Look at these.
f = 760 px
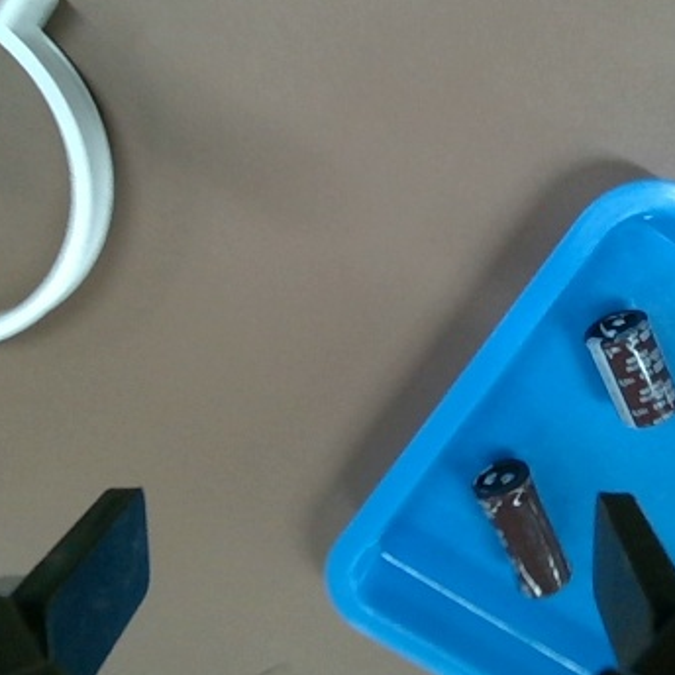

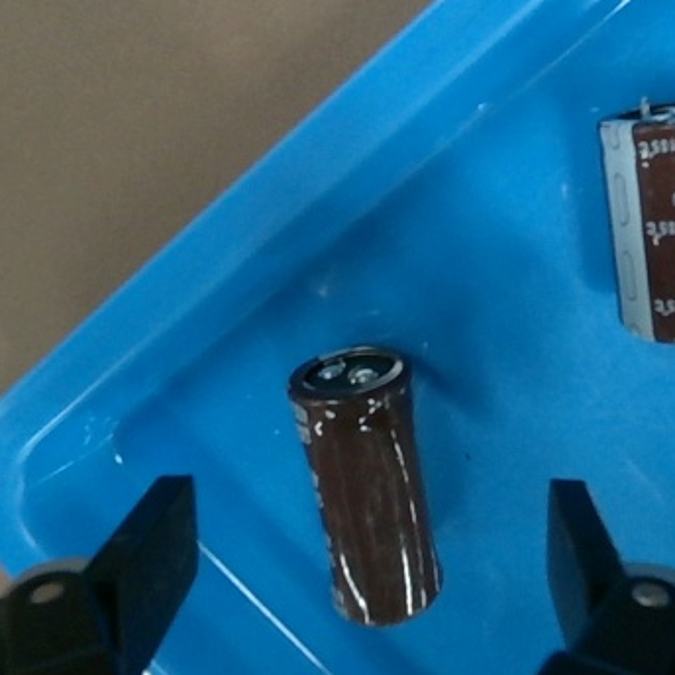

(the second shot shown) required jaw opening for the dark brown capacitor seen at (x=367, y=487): 24 mm
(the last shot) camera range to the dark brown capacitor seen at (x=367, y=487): 174 mm
